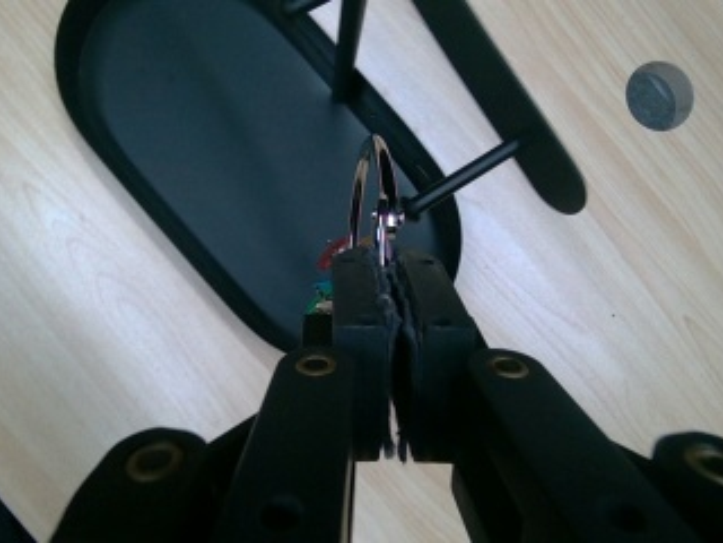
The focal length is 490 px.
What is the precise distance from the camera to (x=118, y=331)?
12.40 inches

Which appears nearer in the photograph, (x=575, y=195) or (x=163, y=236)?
(x=575, y=195)

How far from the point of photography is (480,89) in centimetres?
14.7

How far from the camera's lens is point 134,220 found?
0.317 meters

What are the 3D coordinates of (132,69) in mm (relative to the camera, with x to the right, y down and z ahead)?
(-152, -134, 317)

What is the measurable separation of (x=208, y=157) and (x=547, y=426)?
0.304 meters

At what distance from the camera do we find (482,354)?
7.8 centimetres

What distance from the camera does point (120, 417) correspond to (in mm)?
314

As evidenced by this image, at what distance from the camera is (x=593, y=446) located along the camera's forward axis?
58 mm

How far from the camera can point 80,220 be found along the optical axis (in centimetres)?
31.4

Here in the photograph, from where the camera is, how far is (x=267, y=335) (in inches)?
12.45

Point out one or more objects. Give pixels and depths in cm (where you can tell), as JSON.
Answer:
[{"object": "round grey plug", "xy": [658, 96], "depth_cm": 35.6}, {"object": "peg", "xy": [462, 179], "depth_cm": 14.0}, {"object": "ring", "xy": [371, 179]}]

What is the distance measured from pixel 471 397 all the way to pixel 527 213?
291mm

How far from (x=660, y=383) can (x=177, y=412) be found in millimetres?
331

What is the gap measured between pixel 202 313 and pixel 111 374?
71mm

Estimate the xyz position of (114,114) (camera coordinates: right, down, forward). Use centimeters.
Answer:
(-16.3, -10.3, 31.5)

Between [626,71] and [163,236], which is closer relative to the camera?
[163,236]

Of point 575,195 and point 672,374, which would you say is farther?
point 672,374
